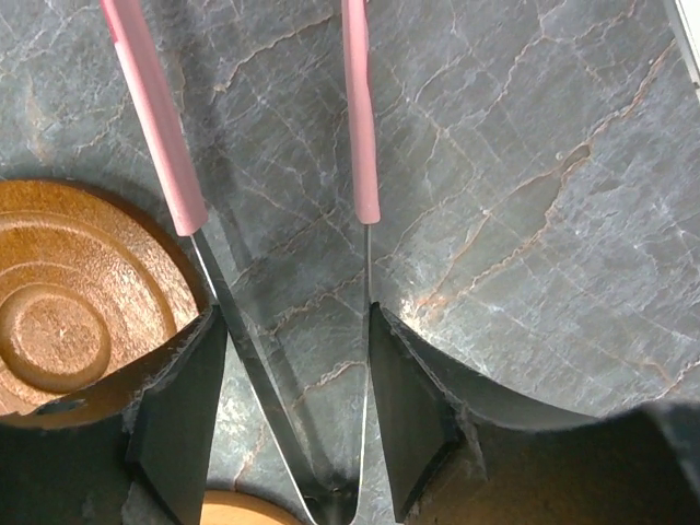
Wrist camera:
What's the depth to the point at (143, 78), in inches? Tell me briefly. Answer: From where the picture was taken, the point at (143, 78) is about 5.5 inches away.
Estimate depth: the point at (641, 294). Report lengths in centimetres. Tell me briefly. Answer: From where the picture was taken, the point at (641, 294) is about 17.1 centimetres away.
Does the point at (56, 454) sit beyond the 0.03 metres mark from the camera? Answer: yes
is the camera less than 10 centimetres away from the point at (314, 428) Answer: no
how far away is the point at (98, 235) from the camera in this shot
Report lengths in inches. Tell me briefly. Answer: The distance between the lens and the point at (98, 235) is 5.6 inches.
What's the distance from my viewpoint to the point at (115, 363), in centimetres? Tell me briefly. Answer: The z-distance from the camera to the point at (115, 363) is 15.5 centimetres.
